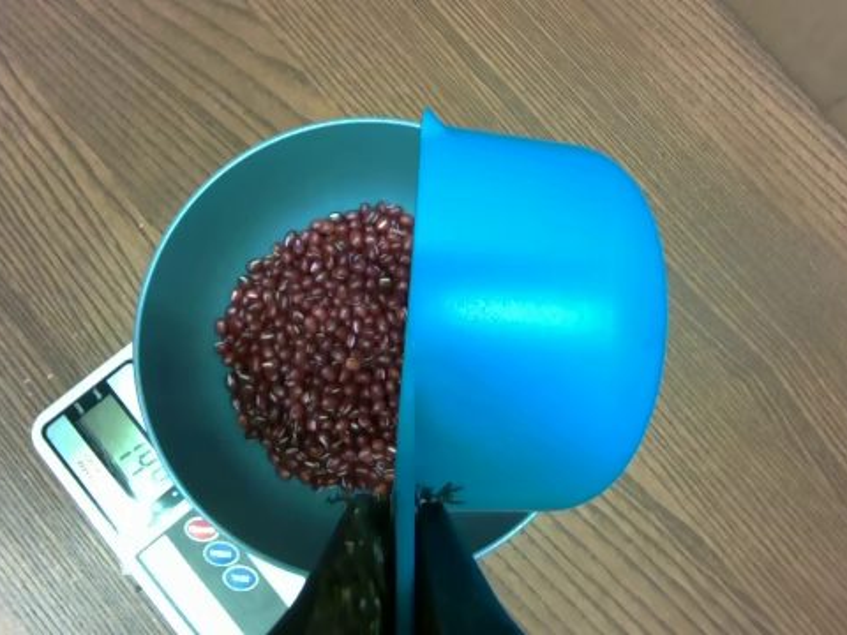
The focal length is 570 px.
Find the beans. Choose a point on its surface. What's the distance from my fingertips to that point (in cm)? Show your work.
Where the fingertips would meet: pixel (408, 525), depth ≈ 9.5 cm
Beans: pixel (313, 353), depth ≈ 24.3 cm
Ahead = object depth − fingertip depth = 24.3 − 9.5 = 14.8 cm
Right of the fingertips ≈ -4.1 cm
Down from the fingertips ≈ -1.8 cm
Distance = √(ahead² + right² + down²) = √(14.8² + (-4.1)² + (-1.8)²) = 15.5 cm
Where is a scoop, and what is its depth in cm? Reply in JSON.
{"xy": [539, 318], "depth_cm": 10.1}
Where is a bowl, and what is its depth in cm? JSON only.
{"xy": [175, 265], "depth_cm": 20.7}
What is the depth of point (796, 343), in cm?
33.8
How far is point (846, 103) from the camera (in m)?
0.355
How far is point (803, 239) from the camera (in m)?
0.349
